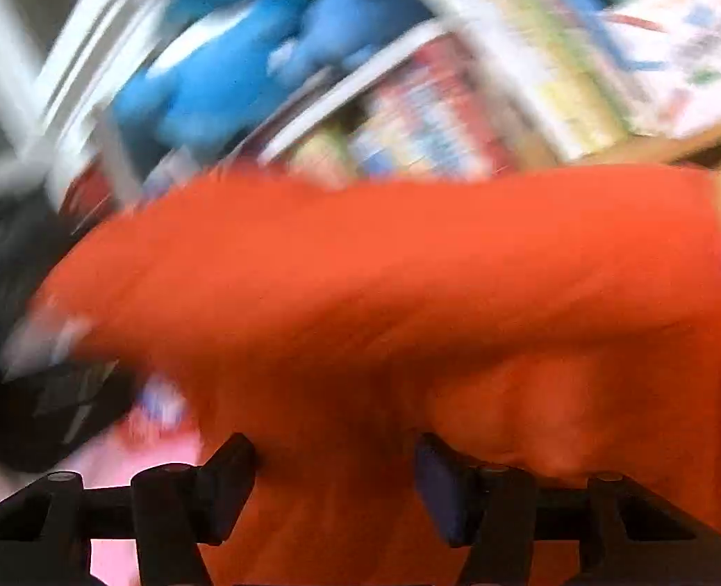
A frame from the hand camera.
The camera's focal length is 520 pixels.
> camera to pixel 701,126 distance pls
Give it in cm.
Judging by eye, pixel 701,126 is 26.7cm from the camera.
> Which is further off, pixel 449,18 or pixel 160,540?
Measured from the camera, the farther of pixel 449,18 and pixel 160,540 is pixel 449,18.
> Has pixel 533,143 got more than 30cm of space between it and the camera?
Yes
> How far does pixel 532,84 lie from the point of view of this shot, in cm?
The distance between the lens and pixel 532,84 is 37.4cm.
